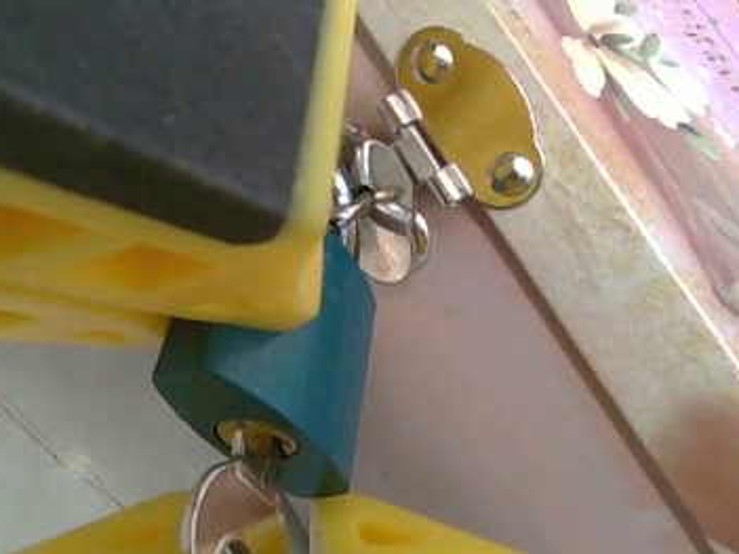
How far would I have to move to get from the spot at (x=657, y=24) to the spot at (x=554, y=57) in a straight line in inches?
1.3 inches.
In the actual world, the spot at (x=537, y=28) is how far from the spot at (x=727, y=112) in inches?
1.5 inches.
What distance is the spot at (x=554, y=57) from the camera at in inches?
4.2 inches.
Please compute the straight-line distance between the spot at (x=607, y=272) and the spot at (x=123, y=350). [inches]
3.5 inches.
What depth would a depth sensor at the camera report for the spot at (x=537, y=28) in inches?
4.3 inches.
